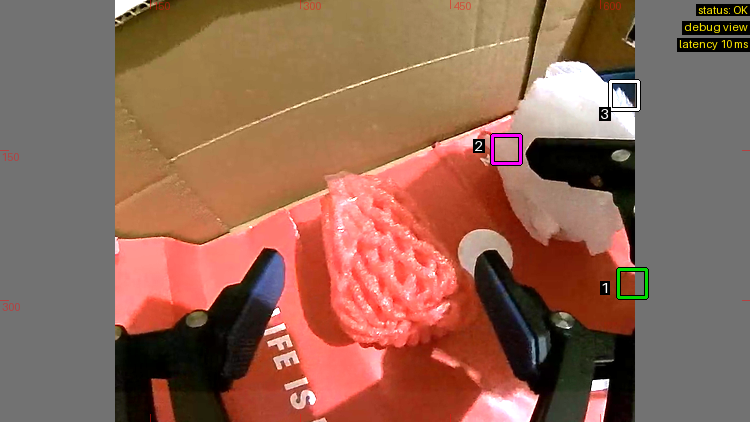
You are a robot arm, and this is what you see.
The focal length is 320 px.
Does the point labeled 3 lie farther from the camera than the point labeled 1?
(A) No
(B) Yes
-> (A) No
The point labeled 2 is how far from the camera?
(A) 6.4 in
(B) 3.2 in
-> (A) 6.4 in
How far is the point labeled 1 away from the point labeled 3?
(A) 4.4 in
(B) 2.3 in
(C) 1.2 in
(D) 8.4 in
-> (A) 4.4 in
